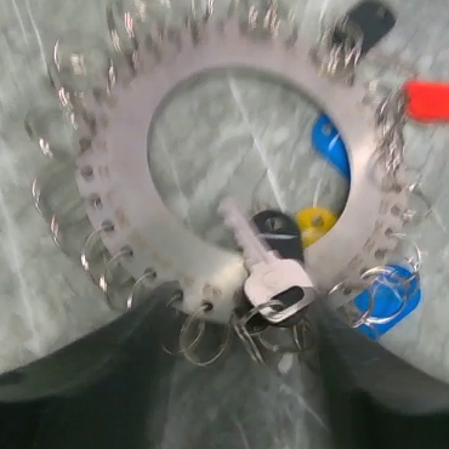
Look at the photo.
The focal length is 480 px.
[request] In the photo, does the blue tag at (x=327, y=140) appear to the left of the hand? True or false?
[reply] false
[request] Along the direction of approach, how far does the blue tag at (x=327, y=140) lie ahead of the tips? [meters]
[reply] 0.094 m
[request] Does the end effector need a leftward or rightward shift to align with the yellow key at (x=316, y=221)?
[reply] right
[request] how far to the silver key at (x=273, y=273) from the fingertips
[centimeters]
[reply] 2.7 cm
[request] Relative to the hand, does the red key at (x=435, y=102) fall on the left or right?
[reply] right
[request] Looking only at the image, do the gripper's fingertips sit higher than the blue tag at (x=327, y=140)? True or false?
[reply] false
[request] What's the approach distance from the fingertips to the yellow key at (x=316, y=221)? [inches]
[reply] 2.2 in
